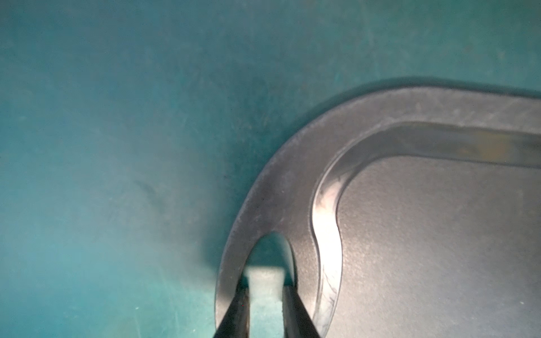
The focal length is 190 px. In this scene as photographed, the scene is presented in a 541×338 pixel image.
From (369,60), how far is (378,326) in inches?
4.60

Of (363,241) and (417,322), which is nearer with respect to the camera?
(363,241)

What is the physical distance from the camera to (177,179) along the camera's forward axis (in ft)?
0.226

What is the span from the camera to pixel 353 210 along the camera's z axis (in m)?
0.072

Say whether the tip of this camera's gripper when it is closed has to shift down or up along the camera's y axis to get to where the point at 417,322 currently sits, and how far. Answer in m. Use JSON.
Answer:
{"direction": "down", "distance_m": 0.020}

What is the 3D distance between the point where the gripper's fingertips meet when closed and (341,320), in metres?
0.042

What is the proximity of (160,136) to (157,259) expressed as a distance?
0.054 metres

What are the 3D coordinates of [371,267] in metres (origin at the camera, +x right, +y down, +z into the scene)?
(0.045, 0.037, 0.083)

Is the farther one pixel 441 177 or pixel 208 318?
pixel 208 318

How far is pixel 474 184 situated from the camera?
0.069 metres

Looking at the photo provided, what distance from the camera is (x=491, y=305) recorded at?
9.3cm

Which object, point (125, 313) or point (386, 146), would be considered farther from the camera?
point (125, 313)

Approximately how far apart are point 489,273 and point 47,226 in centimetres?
19.1

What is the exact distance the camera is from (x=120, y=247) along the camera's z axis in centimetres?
8.2

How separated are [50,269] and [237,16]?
0.421 feet

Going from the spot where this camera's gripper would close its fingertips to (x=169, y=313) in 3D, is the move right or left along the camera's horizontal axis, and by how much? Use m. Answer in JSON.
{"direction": "left", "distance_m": 0.052}

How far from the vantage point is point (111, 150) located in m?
0.066

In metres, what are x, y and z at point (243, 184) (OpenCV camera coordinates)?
(-0.009, 0.003, 0.068)

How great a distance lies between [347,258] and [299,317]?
0.097 ft

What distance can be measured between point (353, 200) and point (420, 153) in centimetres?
2.7

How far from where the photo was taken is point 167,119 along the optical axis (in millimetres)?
62

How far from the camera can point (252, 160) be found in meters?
0.065

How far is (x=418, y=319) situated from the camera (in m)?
0.097

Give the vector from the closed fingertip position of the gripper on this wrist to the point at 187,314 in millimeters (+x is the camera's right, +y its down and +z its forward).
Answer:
(-42, 18, 4)

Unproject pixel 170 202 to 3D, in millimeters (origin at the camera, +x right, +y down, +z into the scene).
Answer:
(-38, 9, 73)
